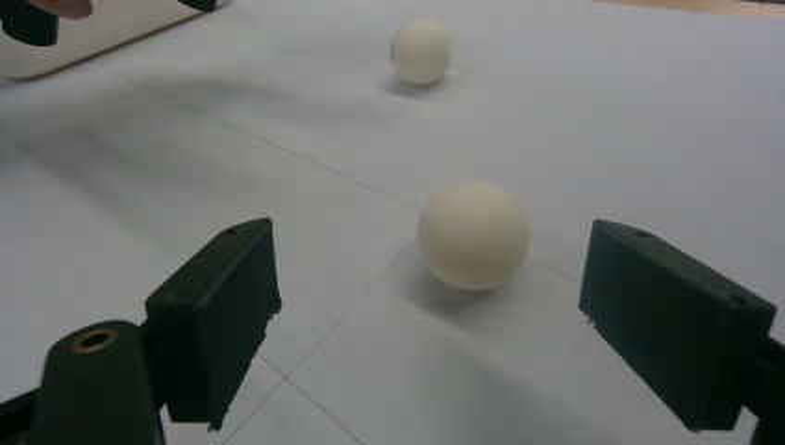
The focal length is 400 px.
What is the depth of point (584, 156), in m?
0.206
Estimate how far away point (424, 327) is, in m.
0.146
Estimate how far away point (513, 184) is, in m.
0.196
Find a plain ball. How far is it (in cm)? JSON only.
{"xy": [473, 234], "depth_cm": 13.0}
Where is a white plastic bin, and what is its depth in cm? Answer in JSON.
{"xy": [91, 36], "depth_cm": 35.6}
